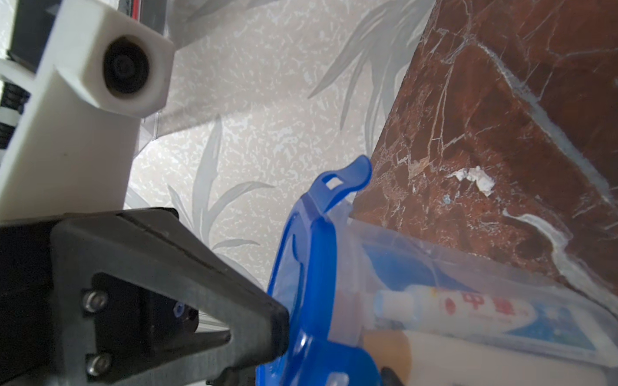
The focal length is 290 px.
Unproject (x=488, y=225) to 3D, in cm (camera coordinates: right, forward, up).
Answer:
(12.9, 21.1, -2.3)

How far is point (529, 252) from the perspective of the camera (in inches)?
6.99

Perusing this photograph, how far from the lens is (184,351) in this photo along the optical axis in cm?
10.0

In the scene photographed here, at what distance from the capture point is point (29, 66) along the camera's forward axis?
10.4 centimetres

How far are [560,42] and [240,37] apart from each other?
378 mm

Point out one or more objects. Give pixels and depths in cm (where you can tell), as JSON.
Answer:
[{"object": "gold-capped white bottle", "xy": [483, 382], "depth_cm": 10.2}, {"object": "toothpaste tube", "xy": [483, 315]}]

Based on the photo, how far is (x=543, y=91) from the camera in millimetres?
198

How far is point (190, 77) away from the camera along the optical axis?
0.458 m

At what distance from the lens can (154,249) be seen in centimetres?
9.8

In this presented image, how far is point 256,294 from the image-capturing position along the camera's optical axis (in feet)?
0.316

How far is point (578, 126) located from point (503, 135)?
5.0 cm

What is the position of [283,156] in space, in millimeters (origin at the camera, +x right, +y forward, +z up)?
(-46, 521, 59)

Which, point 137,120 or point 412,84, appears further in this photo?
point 412,84

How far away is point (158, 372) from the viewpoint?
3.71 inches

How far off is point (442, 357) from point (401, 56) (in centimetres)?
45.0

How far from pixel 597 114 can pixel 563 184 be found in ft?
0.121

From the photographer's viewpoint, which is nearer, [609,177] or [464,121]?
[609,177]

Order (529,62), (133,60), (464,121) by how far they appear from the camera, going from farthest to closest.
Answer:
(464,121)
(529,62)
(133,60)
